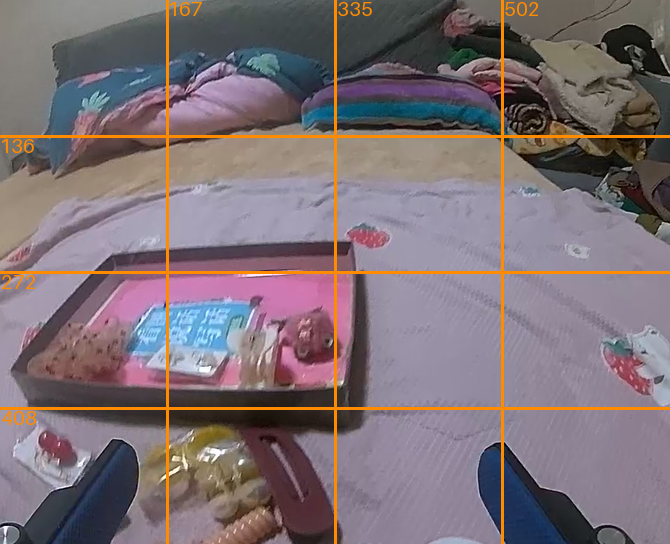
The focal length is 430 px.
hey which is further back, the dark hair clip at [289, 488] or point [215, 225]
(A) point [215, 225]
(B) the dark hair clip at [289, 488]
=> A
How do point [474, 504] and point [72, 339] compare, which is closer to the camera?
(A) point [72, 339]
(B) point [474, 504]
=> B
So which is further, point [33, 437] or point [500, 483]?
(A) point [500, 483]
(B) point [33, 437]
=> B
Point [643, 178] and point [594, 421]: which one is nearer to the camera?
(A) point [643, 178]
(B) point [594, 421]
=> B
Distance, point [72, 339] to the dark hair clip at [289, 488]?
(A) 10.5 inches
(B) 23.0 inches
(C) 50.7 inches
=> A
